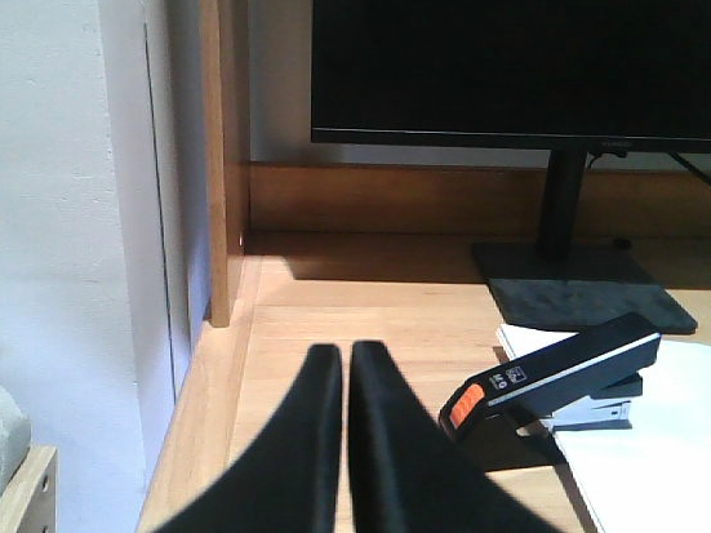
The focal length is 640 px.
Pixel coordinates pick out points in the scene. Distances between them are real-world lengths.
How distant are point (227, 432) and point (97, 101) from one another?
0.258 m

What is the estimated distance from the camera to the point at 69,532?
639 millimetres

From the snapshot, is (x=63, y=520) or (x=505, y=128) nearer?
(x=505, y=128)

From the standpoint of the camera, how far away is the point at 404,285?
622 millimetres

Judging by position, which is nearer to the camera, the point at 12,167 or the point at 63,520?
the point at 12,167

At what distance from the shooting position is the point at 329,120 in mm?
557

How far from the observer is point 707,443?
0.421 m

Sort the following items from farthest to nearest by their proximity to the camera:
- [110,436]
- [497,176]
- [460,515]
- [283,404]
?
[497,176] > [110,436] > [283,404] > [460,515]

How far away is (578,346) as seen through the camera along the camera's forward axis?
0.416 metres

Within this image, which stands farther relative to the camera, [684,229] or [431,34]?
[684,229]

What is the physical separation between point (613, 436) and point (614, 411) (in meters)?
0.017

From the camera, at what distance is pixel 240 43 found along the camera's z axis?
604 mm

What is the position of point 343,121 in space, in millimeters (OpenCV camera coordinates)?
(-10, -128, 557)

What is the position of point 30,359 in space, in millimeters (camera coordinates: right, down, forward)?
(-281, 80, 556)

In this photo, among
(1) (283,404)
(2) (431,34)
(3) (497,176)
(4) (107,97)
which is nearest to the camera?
(1) (283,404)

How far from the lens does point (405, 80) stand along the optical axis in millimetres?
542

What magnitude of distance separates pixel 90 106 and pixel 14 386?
0.266 m

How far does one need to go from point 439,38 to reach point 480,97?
0.062 meters

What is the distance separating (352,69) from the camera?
53.9 centimetres

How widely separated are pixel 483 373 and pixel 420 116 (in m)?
0.243

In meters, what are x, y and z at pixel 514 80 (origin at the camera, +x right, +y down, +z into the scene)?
(0.136, -0.159, 0.541)

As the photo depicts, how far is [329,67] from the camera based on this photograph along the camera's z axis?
538 mm

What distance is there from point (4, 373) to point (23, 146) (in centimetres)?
20.9
